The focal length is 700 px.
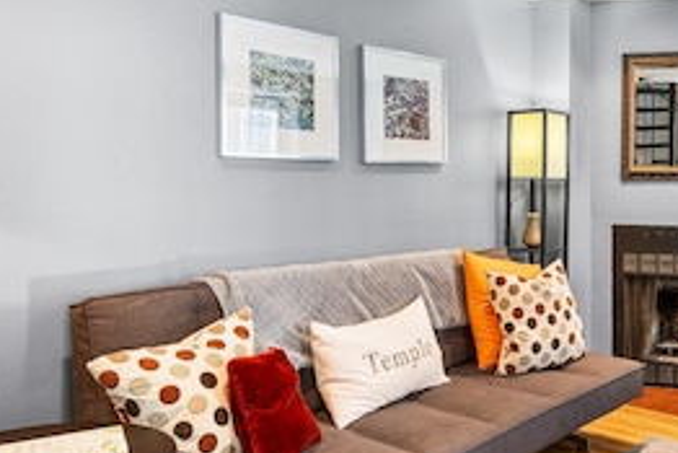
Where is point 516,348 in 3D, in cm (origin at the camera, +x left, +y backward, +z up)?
(-77, -290, -52)

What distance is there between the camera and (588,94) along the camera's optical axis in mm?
4048

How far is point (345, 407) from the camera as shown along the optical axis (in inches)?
97.4

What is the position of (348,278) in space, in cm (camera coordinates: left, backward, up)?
(-7, -289, -20)

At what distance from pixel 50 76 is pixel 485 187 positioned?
2.21m

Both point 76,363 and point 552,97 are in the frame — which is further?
point 552,97

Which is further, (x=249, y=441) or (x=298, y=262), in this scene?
(x=298, y=262)

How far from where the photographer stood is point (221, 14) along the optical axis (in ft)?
9.18

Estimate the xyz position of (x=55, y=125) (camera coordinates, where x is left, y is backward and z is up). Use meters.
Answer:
(0.85, -2.49, 0.33)

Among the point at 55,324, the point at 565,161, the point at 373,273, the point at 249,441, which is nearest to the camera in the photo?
the point at 249,441

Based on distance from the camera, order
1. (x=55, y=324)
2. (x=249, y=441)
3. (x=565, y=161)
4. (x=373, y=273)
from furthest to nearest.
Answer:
(x=565, y=161)
(x=373, y=273)
(x=55, y=324)
(x=249, y=441)

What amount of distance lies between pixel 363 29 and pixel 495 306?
1400 millimetres

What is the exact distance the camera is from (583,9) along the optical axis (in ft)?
13.1

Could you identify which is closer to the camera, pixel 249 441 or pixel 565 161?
pixel 249 441

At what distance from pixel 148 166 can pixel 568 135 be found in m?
2.34

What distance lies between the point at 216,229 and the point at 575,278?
225 centimetres

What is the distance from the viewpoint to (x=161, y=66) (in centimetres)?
269

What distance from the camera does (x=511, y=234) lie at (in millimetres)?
4035

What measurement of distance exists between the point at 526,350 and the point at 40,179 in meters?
1.87

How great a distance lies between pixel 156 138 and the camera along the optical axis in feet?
8.82

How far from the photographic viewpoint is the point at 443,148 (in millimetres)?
3579

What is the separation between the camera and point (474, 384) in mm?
2778

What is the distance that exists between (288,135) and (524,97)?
1.72 metres
